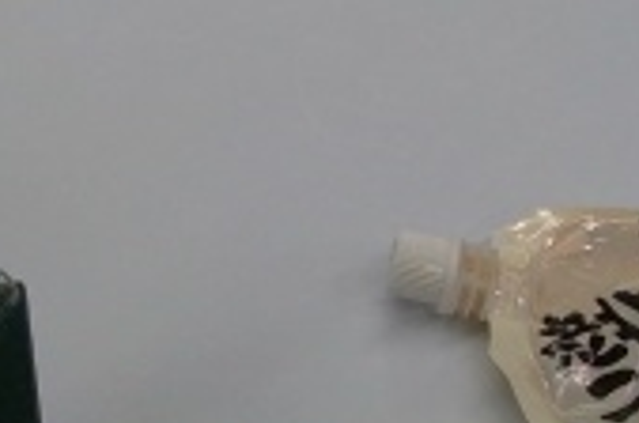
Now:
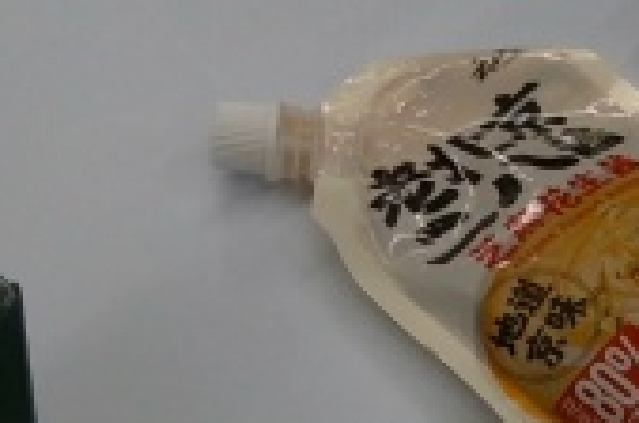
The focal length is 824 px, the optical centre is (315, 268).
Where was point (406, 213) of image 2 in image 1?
[577, 364]
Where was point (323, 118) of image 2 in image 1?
[498, 259]
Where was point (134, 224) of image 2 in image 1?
[300, 337]
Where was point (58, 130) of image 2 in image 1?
[226, 232]
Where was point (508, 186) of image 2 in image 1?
out of view
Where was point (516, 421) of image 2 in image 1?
out of view
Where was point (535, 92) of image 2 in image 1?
out of view
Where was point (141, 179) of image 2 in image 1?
[308, 292]
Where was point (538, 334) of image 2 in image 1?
out of view
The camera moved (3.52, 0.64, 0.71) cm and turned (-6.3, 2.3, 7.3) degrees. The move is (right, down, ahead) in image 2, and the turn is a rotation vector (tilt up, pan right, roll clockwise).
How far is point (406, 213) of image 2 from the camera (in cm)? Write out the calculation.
Match in image 1: (577, 364)
Lens distortion: small
With the camera's turn undone = (577, 364) rotated by (6.3, -2.3, -7.3) degrees = (544, 241)
Shift in x = 544 - 406 = 138 px
Pixels from centre = 544 - 315 = 229 px
Depth = (focal length * move right - pixels from centre * move ahead) / shift = (824 * 3.52 - 229 * 0.71) / 138 = (2900.48 - 162.59) / 138 = 2737.89 / 138 = 19.8 cm
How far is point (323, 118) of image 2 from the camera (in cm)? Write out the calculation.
Match in image 1: (498, 259)
Lens distortion: small
With the camera's turn undone = (498, 259) rotated by (6.3, -2.3, -7.3) degrees = (457, 147)
Shift in x = 457 - 323 = 134 px
Pixels from centre = 457 - 315 = 142 px
Depth = (focal length * move right - pixels from centre * move ahead) / shift = (824 * 3.52 - 142 * 0.71) / 134 = (2900.48 - 100.82) / 134 = 2799.66 / 134 = 20.9 cm
